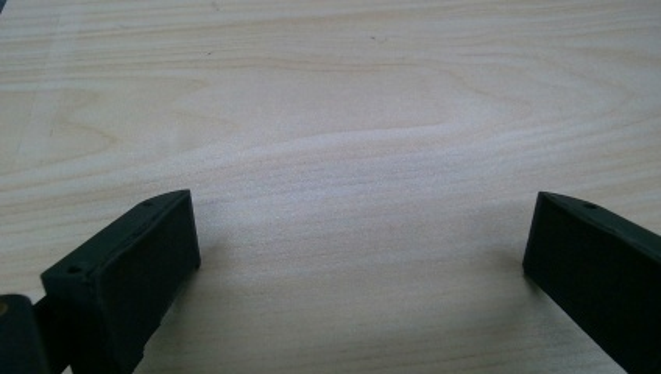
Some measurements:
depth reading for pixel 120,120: 4.6 in
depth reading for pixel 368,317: 3.5 in
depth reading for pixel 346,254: 3.8 in
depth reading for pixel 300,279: 3.7 in
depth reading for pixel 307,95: 4.8 in
